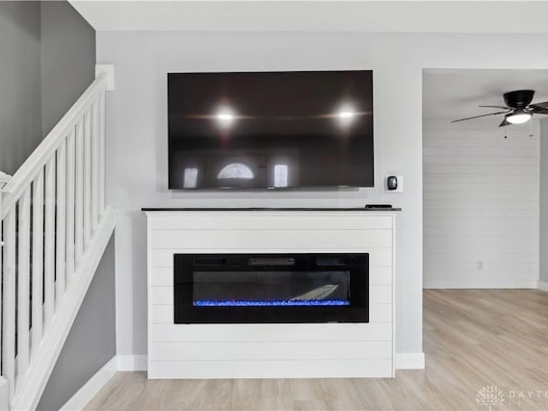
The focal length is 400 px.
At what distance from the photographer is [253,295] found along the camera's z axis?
8.60 feet

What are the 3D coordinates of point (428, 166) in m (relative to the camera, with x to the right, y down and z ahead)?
(2.18, -0.55, 5.65)

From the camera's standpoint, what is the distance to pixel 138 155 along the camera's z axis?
2765 millimetres

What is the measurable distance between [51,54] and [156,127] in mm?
743

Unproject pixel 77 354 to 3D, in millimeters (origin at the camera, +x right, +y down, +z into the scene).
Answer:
(-1102, 837, 2240)

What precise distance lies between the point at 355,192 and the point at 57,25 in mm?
2196

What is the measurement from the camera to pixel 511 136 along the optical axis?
18.4ft

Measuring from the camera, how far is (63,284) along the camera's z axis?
6.68ft

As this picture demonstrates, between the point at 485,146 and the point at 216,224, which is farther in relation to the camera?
the point at 485,146

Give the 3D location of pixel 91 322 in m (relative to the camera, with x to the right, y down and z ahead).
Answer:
(-1.11, 0.71, 2.43)

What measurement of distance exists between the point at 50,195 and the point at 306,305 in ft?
5.30

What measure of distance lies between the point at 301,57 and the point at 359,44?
41 cm

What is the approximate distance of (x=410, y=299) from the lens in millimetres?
2778

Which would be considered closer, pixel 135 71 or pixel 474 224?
pixel 135 71

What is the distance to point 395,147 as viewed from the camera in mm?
2784

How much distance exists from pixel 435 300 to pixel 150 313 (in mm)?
3601

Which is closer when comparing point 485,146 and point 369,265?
point 369,265

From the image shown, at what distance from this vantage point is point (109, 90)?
9.01 feet

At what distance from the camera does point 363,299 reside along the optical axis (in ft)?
8.52

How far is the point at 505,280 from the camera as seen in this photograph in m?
5.64

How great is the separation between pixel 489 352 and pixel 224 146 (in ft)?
8.29
